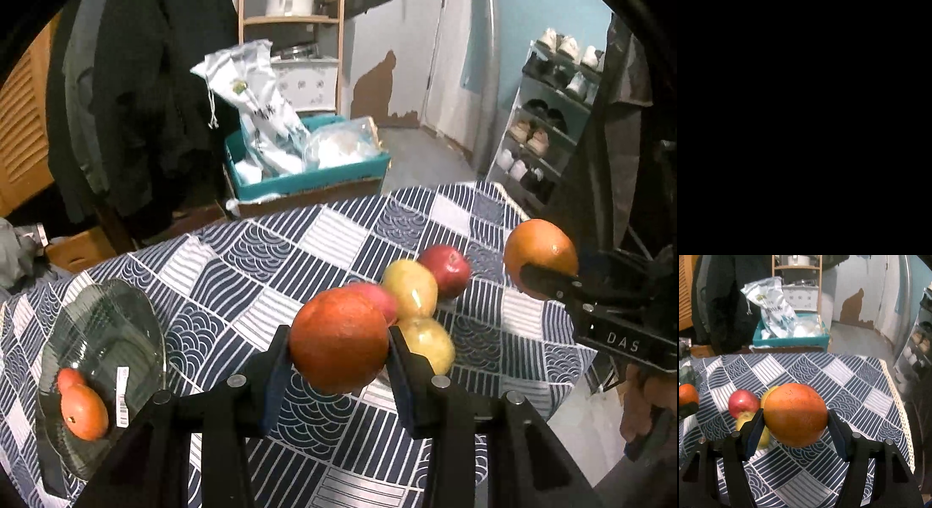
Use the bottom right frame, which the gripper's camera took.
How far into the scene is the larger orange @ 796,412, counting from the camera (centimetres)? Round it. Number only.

10

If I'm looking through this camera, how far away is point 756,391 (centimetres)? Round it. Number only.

30

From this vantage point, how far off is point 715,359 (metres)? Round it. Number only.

0.34

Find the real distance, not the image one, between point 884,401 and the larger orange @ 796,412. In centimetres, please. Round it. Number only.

29

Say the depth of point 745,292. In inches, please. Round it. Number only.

15

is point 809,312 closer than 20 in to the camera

No.

